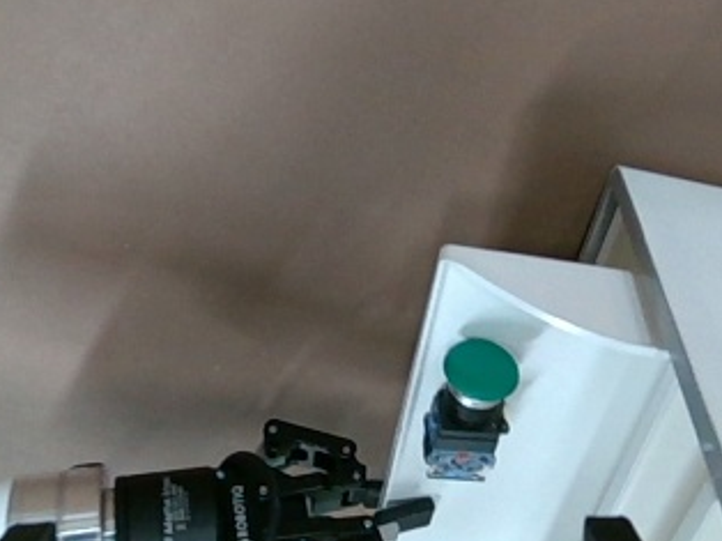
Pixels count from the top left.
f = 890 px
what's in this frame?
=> A black robot gripper is holding the edge of an open white drawer that has a push button with a round cap inside, above a brown surface.
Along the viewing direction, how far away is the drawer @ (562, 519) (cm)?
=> 54.5 centimeters
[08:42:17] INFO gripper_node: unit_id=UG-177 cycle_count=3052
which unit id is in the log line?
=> The unit id is UG-177.
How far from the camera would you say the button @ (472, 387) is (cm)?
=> 44.5 centimeters
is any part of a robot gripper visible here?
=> Yes, along the bottom edge.
